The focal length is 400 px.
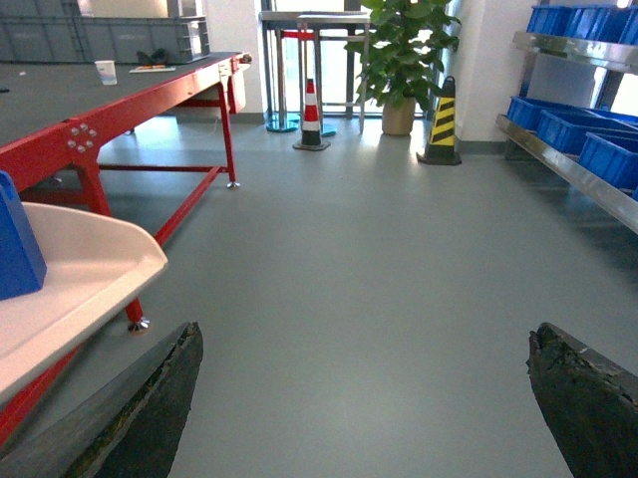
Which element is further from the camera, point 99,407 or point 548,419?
point 548,419

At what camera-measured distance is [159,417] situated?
3.07 inches

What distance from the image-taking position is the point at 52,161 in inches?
40.09

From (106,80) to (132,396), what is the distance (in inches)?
72.80

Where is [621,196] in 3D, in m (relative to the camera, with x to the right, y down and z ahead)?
(1.279, -0.216, 1.720)

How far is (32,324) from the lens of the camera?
0.824 ft

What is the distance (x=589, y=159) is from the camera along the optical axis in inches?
79.10

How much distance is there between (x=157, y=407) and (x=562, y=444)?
0.085 metres

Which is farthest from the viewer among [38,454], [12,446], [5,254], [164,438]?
[12,446]

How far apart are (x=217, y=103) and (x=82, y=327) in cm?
243.6

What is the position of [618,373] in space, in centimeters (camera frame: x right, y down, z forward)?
(5.8, 2.6, 7.9)

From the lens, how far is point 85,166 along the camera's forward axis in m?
1.142

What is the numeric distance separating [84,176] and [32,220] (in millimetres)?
991

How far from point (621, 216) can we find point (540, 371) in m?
2.028

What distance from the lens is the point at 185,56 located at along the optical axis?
7.060 feet

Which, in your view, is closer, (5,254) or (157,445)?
(157,445)

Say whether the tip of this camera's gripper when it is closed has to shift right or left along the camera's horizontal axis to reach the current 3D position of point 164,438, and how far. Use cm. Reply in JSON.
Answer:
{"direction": "left", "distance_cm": 4.2}

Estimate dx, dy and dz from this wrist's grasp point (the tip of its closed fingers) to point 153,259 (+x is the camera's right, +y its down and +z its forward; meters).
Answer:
(-0.141, -0.013, 0.201)

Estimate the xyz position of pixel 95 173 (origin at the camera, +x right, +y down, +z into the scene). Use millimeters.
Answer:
(-686, -216, 1176)

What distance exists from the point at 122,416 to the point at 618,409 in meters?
0.088

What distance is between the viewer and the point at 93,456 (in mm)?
60

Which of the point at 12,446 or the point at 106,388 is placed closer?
the point at 106,388

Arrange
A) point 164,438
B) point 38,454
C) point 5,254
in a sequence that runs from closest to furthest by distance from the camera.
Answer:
point 38,454 → point 164,438 → point 5,254

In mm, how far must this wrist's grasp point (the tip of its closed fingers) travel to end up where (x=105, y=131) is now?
1377

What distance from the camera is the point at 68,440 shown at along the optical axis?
62 millimetres

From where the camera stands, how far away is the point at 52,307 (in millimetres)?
265

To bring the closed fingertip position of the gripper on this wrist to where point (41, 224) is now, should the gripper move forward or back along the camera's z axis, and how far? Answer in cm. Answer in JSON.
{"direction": "forward", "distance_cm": 20.1}
